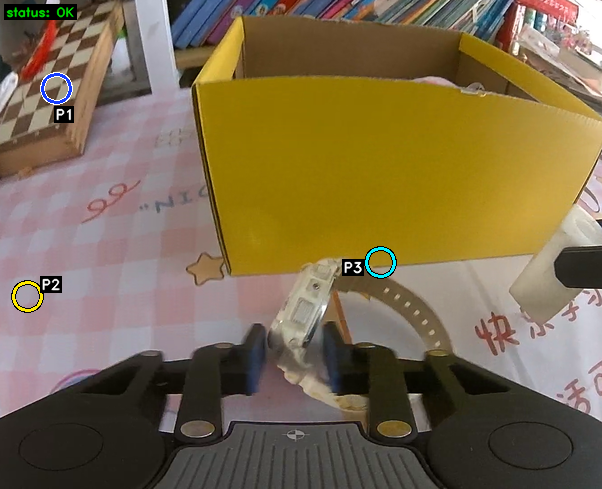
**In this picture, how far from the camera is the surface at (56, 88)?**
The distance from the camera to the surface at (56, 88) comes out to 28.3 centimetres.

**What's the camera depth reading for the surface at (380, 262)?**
The surface at (380, 262) sits 19.9 centimetres from the camera.

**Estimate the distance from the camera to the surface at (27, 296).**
The distance between the lens and the surface at (27, 296) is 17.9 centimetres.

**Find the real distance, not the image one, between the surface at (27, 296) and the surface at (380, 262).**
Measured in 3D, the distance from the surface at (27, 296) to the surface at (380, 262) is 24.6 centimetres.

